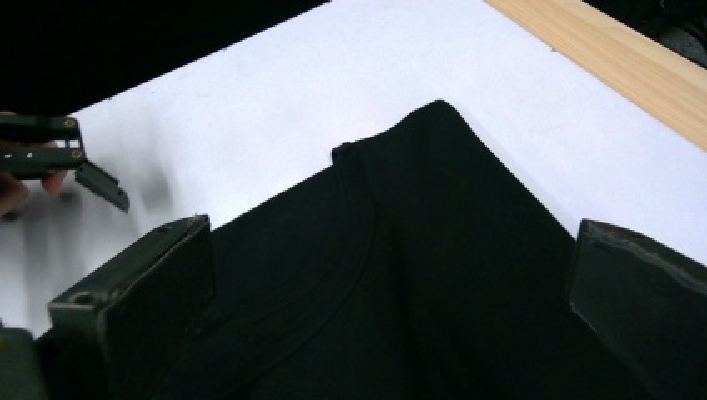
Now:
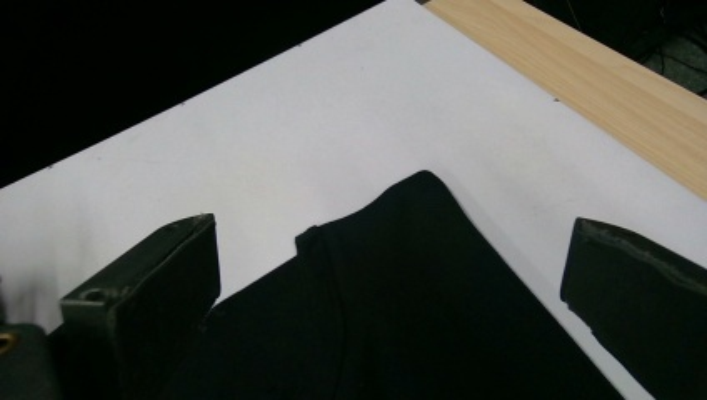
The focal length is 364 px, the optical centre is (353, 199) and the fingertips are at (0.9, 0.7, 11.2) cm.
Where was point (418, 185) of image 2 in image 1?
[435, 111]
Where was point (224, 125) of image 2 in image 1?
[264, 67]
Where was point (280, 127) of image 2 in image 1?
[314, 68]
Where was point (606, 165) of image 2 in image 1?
[591, 100]
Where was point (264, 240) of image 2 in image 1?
[303, 155]
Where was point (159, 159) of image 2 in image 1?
[207, 93]
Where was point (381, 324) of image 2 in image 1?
[404, 211]
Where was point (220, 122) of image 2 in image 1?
[260, 64]
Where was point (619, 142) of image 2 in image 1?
[603, 83]
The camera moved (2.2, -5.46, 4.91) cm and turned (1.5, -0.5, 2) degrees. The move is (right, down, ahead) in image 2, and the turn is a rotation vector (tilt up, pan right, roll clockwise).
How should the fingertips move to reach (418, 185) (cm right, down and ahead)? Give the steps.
Match in image 1: (435, 111)
Lens distortion: small
Without the rotation = (435, 111) rotated by (-1.5, 0.5, -2) degrees = (435, 118)
Shift in y = 118 - 185 = -67 px
Pixels from centre = 118 - 199 = -81 px
Depth = (focal length * move down - pixels from centre * move ahead) / shift = (364 * (-5.46) - (-81) * 4.91) / (-67) = (-1987.44 - (-397.71)) / (-67) = -1589.73 / (-67) = 23.7 cm
Right of the camera = (x - centre x) * depth / focal length = (418 - 353) * 23.7 / 364 = 4.2 cm
Down from the camera = (y - centre y) * depth / focal length = (185 - 199) * 23.7 / 364 = -0.9 cm
Offset = (right, down, depth) - fingertips = (4.2, -0.9, 23.7) - (0.9, 0.7, 11.2) = (3.3, -1.6, 12.5) cm
Between the fingers? no
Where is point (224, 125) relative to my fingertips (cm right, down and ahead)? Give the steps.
Match in image 1: (264, 67)
Lens distortion: small
Without the rotation = (264, 67) rotated by (-1.5, 0.5, -2) degrees = (264, 81)
Shift in y = 81 - 125 = -44 px
Pixels from centre = 81 - 199 = -118 px
Depth = (focal length * move down - pixels from centre * move ahead) / shift = (364 * (-5.46) - (-118) * 4.91) / (-44) = (-1987.44 - (-579.38)) / (-44) = -1408.06 / (-44) = 32.0 cm
Right of the camera = (x - centre x) * depth / focal length = (224 - 353) * 32.0 / 364 = -11.3 cm
Down from the camera = (y - centre y) * depth / focal length = (125 - 199) * 32.0 / 364 = -6.5 cm
Offset = (right, down, depth) - fingertips = (-11.3, -6.5, 32.0) - (0.9, 0.7, 11.2) = (-12.2, -7.2, 20.8) cm
Between the fingers? no
